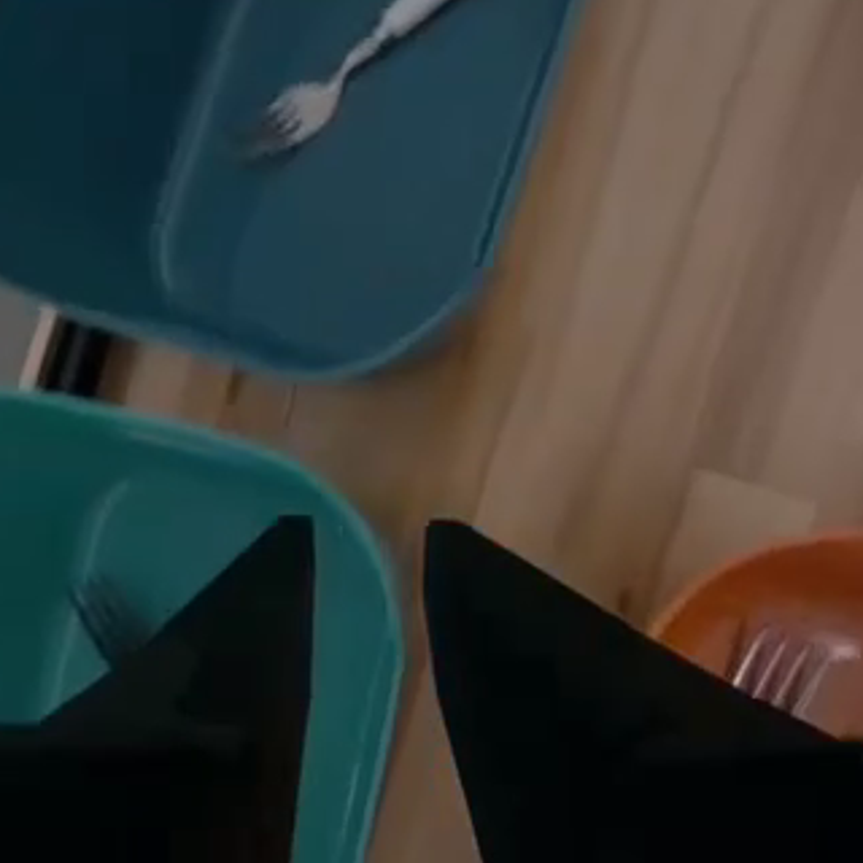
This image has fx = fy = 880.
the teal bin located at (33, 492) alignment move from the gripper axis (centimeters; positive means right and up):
(-12.0, -9.2)
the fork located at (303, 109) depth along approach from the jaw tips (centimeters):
30.2
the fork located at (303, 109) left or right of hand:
left
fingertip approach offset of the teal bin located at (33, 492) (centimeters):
22.1
